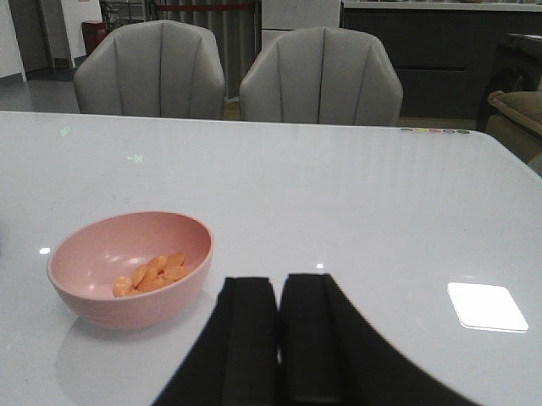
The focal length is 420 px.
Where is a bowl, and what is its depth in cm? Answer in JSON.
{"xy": [106, 249], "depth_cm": 39.3}
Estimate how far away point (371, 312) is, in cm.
37.3
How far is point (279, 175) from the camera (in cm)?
65.2
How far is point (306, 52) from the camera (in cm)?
130.0
